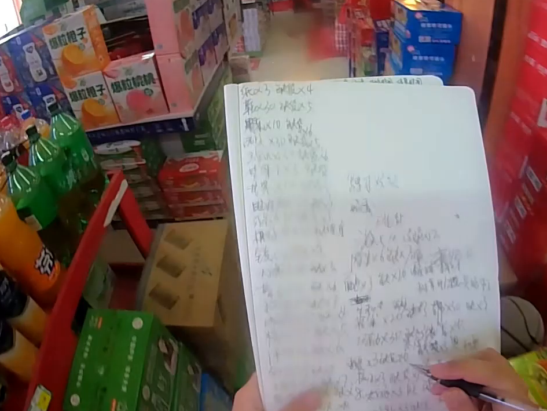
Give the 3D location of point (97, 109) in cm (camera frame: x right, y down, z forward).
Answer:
(-95.4, -50.3, 169.5)

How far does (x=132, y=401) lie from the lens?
23.64 inches

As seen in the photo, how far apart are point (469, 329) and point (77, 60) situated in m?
1.898

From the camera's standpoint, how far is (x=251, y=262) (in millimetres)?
227

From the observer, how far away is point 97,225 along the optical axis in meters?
0.868

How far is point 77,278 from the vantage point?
2.500ft

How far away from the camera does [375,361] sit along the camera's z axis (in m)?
0.229

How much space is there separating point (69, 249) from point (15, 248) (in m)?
0.242

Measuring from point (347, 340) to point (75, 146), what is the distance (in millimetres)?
906

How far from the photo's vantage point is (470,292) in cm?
22.8

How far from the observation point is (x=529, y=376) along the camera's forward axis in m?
0.593

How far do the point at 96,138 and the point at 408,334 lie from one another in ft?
6.783

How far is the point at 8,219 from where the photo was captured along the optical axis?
599mm

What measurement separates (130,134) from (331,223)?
6.129 ft

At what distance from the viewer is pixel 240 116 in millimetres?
227

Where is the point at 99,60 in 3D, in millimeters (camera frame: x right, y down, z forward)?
(-891, -712, 1523)

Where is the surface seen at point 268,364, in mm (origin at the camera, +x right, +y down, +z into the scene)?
(-5, 109, 226)
